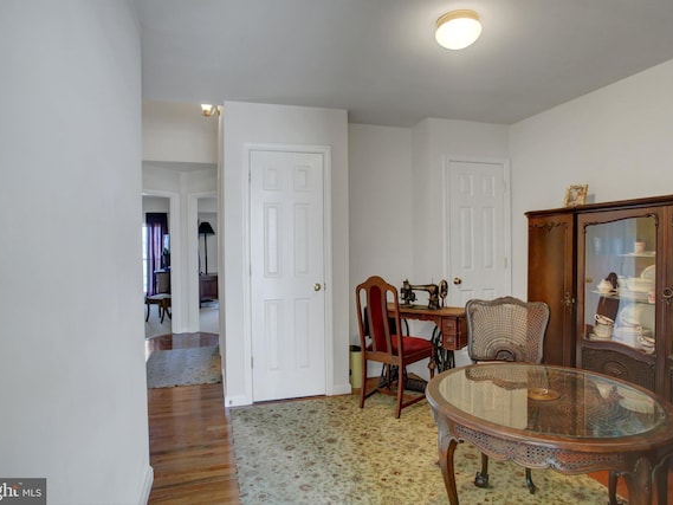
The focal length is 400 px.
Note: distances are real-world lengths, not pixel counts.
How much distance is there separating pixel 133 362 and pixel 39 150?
1.27 m

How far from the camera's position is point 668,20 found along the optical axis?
222 centimetres

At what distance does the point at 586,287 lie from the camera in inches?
119

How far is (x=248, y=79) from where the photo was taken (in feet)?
9.77

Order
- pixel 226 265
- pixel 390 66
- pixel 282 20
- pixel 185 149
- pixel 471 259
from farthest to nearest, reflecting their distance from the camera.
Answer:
pixel 185 149, pixel 471 259, pixel 226 265, pixel 390 66, pixel 282 20

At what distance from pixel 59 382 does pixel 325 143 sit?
2972 mm

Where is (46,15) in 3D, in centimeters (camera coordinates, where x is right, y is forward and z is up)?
(-71, 99, 58)

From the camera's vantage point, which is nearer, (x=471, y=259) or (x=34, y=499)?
(x=34, y=499)

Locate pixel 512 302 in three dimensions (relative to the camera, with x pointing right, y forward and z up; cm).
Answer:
(112, 252, -32)

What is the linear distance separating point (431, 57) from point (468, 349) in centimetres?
193

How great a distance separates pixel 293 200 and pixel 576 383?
2.53m

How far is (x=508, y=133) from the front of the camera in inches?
165

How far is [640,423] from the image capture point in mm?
1362

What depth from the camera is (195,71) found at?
284 centimetres

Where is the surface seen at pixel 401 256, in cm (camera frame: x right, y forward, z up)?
(70, 425, -4)

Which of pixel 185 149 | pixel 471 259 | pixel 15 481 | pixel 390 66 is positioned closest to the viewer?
pixel 15 481

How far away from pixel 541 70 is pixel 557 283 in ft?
5.38

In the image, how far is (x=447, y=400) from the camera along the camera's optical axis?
1611 millimetres

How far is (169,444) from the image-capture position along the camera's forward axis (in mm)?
2691

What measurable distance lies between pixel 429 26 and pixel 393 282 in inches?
100

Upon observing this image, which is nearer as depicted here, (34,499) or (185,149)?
(34,499)

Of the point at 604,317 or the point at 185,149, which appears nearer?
the point at 604,317

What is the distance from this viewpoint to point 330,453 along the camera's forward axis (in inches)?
99.4
